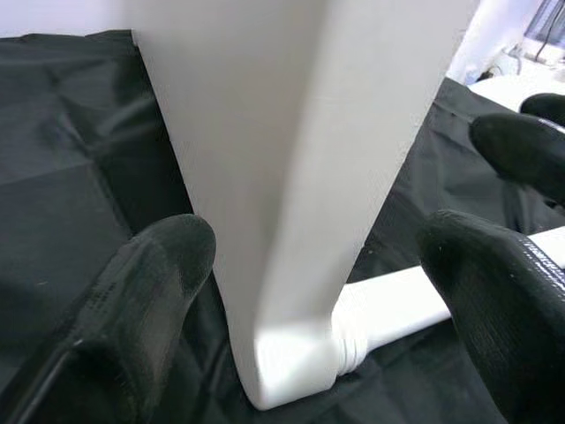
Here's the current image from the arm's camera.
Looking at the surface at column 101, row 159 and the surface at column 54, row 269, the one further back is the surface at column 101, row 159.
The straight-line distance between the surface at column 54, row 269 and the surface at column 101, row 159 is 124 millimeters.
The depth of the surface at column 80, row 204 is 269 millimeters.
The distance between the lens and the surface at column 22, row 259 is 226 millimeters.
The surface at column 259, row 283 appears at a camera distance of 140 millimeters.
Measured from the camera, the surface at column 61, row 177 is 288 millimeters away.
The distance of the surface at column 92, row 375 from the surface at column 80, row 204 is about 250 millimeters.
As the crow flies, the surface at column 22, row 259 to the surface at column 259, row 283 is 179 millimeters.
